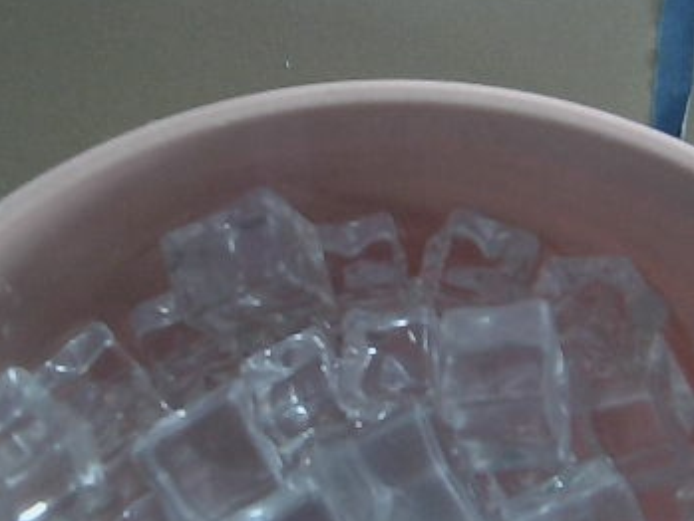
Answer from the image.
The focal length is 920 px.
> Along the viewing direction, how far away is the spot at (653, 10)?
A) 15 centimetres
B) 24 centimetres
B
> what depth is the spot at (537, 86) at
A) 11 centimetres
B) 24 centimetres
B
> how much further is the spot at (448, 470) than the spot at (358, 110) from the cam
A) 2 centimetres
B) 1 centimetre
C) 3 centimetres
C
